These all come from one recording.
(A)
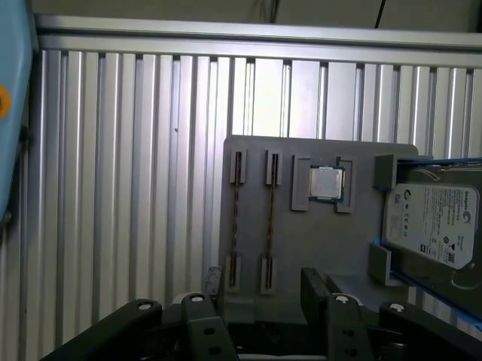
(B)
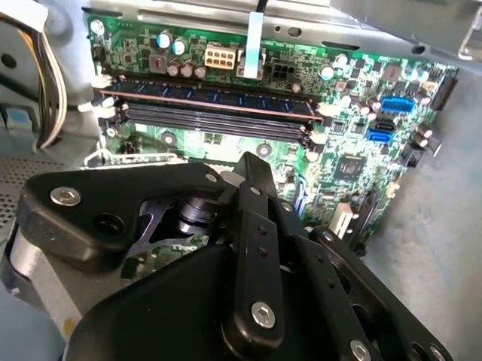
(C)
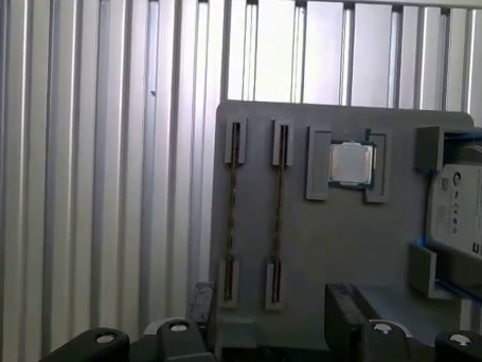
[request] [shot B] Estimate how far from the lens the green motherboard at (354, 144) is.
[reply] It's about 23.1 centimeters away.
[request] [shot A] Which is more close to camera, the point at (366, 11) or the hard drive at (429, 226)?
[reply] The hard drive at (429, 226) is the nearer one.
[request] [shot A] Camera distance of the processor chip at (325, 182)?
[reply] 30.4 centimeters or so.
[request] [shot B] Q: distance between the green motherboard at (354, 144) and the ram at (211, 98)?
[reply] My estimate is 11.8 centimeters.
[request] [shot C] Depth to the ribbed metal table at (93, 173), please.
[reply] Around 33.7 centimeters.
